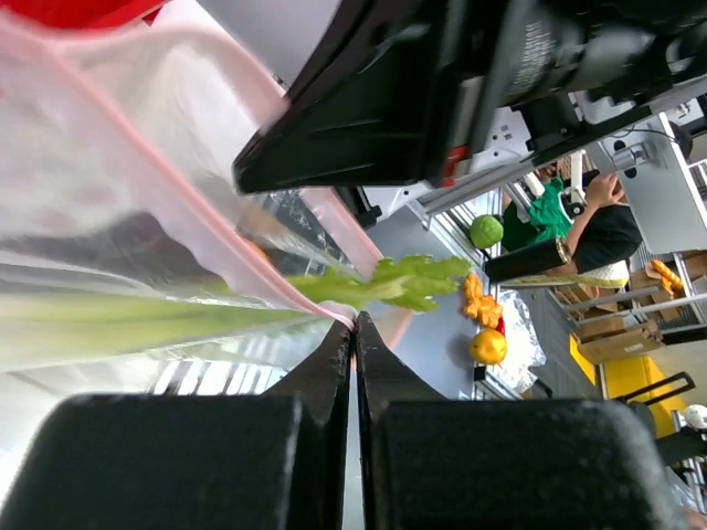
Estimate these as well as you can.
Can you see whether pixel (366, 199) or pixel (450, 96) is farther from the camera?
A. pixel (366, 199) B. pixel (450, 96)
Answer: A. pixel (366, 199)
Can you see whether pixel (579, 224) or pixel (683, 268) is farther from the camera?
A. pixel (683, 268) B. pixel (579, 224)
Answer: A. pixel (683, 268)
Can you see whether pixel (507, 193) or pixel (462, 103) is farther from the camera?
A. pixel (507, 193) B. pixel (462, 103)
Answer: A. pixel (507, 193)
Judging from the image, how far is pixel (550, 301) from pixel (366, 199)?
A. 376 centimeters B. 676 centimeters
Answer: A. 376 centimeters
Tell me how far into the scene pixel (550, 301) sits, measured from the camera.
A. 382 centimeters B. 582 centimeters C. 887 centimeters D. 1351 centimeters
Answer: A. 382 centimeters
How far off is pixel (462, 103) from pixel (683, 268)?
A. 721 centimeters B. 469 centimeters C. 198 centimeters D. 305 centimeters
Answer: B. 469 centimeters
